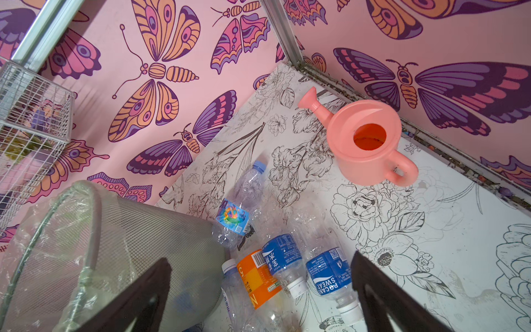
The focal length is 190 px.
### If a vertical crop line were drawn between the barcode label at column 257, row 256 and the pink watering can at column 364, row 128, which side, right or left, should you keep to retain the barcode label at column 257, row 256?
left

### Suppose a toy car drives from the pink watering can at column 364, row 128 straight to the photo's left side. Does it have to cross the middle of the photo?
yes

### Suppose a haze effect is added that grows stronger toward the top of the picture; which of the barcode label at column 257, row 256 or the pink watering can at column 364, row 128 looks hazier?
the pink watering can

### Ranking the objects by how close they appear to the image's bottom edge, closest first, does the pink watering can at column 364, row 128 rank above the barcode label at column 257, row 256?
no

